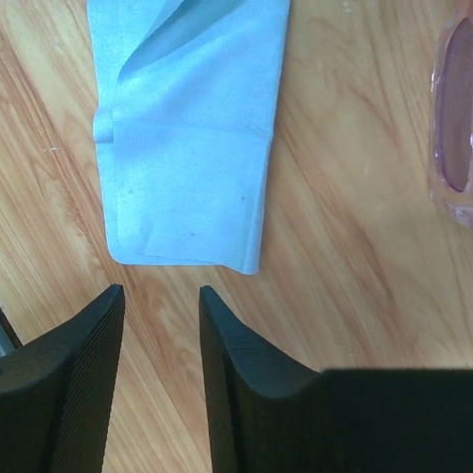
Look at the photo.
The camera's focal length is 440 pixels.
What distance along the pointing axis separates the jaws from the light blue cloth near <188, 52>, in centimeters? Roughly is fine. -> 8 cm
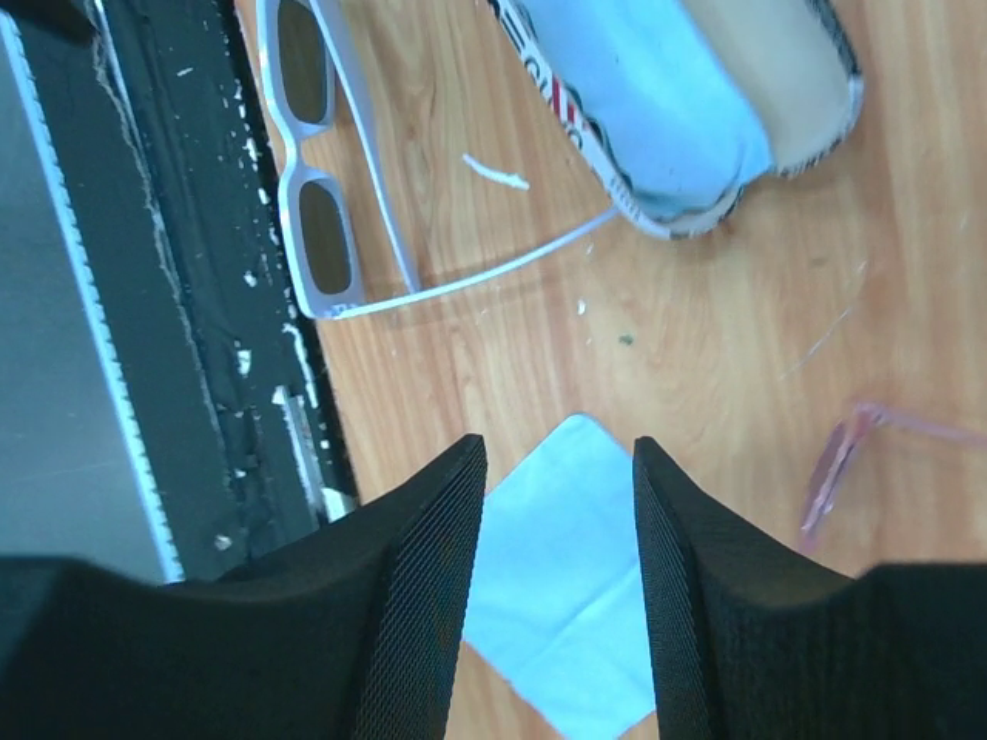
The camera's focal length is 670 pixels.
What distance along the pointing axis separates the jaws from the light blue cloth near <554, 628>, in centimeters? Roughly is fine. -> 3 cm
